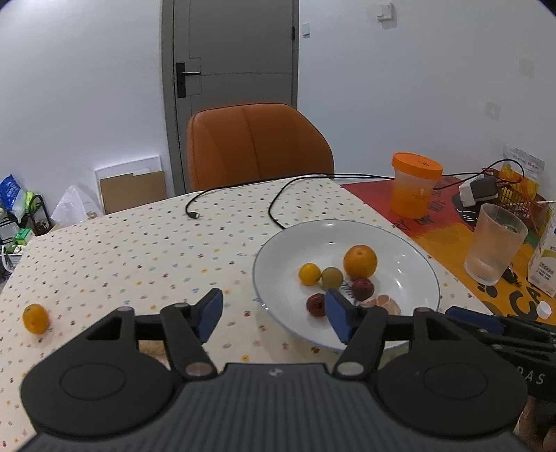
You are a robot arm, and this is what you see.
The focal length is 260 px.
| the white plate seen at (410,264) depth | 0.289 m |
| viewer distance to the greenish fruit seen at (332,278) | 0.276 m |
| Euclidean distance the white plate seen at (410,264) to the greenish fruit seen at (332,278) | 0.107 m |
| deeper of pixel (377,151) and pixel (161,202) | pixel (377,151) |
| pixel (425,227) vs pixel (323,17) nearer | pixel (425,227) |
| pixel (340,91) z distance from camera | 1.210 m |
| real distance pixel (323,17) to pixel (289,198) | 1.348 m |
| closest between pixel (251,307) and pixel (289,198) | pixel (251,307) |
